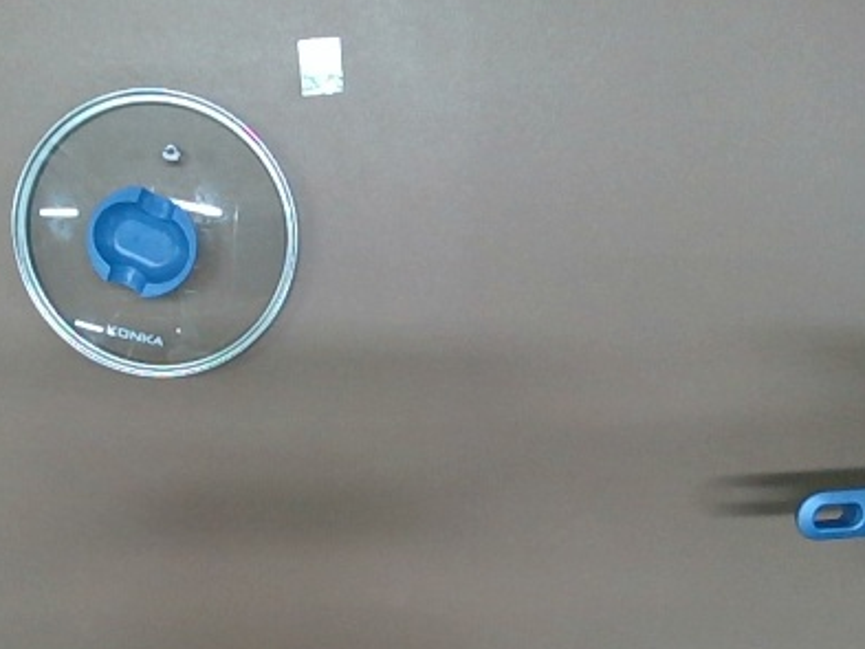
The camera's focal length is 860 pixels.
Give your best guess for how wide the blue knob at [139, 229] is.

approx. 6.0 centimetres

